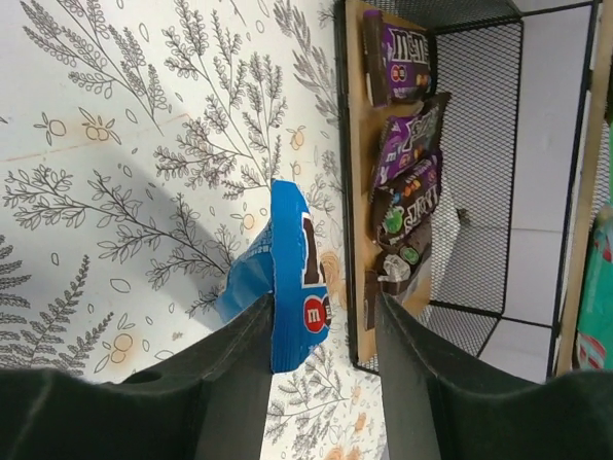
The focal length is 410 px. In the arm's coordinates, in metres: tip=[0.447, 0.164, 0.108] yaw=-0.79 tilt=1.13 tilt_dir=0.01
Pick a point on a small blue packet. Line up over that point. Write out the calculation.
Small blue packet: pixel (282, 264)
Going straight down, the gripper lands at: (173, 270)
Offset right in the picture ≈ -0.015 m (measured parallel to the ground, though from here the point appears right of the landing spot)
Offset up in the picture ≈ 0.015 m
Picture right, in the arm's axes = (cos(yaw), sin(yaw)) = (cos(-0.79), sin(-0.79)) = (0.704, -0.710)
Picture up, in the arm's axes = (-sin(yaw), cos(yaw)) = (0.710, 0.704)
Move = offset right · picture right + offset up · picture up = -0.015 · (0.704, -0.710) + 0.015 · (0.710, 0.704) = (0.000, 0.021) m
New position = tip + move = (0.447, 0.164) + (0.000, 0.021) = (0.447, 0.185) m
Distance to move = √(0.000² + 0.021²) = 0.021 m
Already lined up (within 0.02 m)? 0.021 ≥ 0.02, so no
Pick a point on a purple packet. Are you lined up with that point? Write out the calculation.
Purple packet: pixel (401, 59)
Going straight down, the gripper lands at: (173, 270)
Offset right in the picture ≈ 0.183 m
Offset up in the picture ≈ 0.136 m
Picture right, in the arm's axes = (cos(yaw), sin(yaw)) = (cos(-0.79), sin(-0.79)) = (0.704, -0.710)
Picture up, in the arm's axes = (-sin(yaw), cos(yaw)) = (0.710, 0.704)
Move = offset right · picture right + offset up · picture up = 0.183 · (0.704, -0.710) + 0.136 · (0.710, 0.704) = (0.225, -0.034) m
New position = tip + move = (0.447, 0.164) + (0.225, -0.034) = (0.672, 0.130) m
Distance to move = √(0.225² + (-0.034)²) = 0.228 m
Lined up (within 0.02 m)? 0.228 ≥ 0.02, so no
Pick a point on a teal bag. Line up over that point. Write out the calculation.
Teal bag: pixel (611, 270)
Going straight down, the gripper lands at: (173, 270)
Offset right in the picture ≈ 0.162 m
Offset up in the picture ≈ -0.007 m
Picture right, in the arm's axes = (cos(yaw), sin(yaw)) = (cos(-0.79), sin(-0.79)) = (0.704, -0.710)
Picture up, in the arm's axes = (-sin(yaw), cos(yaw)) = (0.710, 0.704)
Move = offset right · picture right + offset up · picture up = 0.162 · (0.704, -0.710) + (-0.007) · (0.710, 0.704) = (0.109, -0.120) m
New position = tip + move = (0.447, 0.164) + (0.109, -0.120) = (0.556, 0.044) m
Distance to move = √(0.109² + (-0.120)²) = 0.162 m
Already lined up (within 0.02 m)? 0.162 ≥ 0.02, so no
